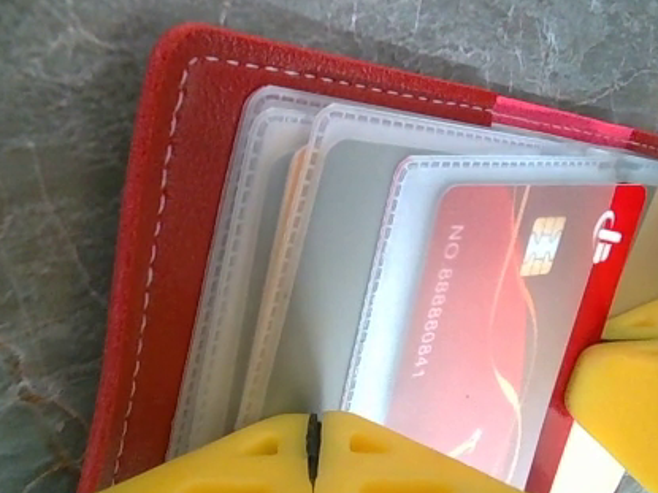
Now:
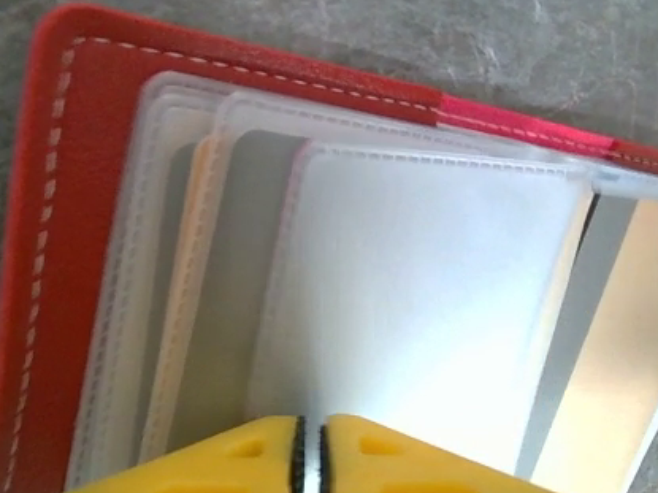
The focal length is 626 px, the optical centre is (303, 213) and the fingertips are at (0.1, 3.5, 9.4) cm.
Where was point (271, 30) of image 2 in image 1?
[373, 2]
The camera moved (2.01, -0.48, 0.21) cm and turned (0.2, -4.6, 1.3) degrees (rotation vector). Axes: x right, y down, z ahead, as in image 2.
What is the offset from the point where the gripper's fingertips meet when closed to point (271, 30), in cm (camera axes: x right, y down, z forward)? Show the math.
Same point in image 1: (373, 2)
Lens distortion: small
With the camera's turn undone = (373, 2) rotated by (-0.2, 4.6, -1.3) degrees = (419, 0)
Parallax in x = 419 − 271 = 148 px
Pixels from centre = 419 − 303 = 116 px
Depth = (focal length × move right − pixels from centre × move ahead) ÷ parallax = (626 × 2.01 − 116 × 0.21) ÷ 148 = (1258.26 − 24.36) ÷ 148 = 1233.9 ÷ 148 = 8.3 cm
Right of the camera = (x − centre x) × depth ÷ focal length = (271 − 303) × 8.3 ÷ 626 = -0.4 cm
Down from the camera = (y − centre y) × depth ÷ focal length = (30 − 213) × 8.3 ÷ 626 = -2.4 cm
From the fingertips = (right, down, depth) − fingertips = (-0.4, -2.4, 8.3) − (0.1, 3.5, 9.4) = (-0.5, -5.9, -1.1) cm
Would closing now pinch that exact spot? no
